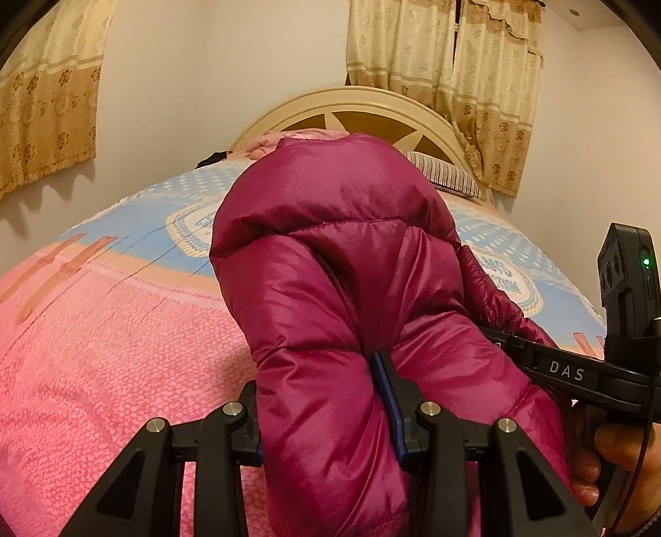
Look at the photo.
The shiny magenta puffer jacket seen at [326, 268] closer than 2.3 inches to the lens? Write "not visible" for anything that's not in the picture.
no
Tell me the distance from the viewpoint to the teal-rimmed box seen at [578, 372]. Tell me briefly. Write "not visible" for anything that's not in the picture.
not visible
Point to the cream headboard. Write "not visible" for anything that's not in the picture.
[348, 104]
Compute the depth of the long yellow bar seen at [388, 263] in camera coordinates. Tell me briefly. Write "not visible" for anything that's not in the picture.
not visible
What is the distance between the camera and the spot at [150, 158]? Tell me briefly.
The z-distance from the camera to the spot at [150, 158] is 56.3 inches.
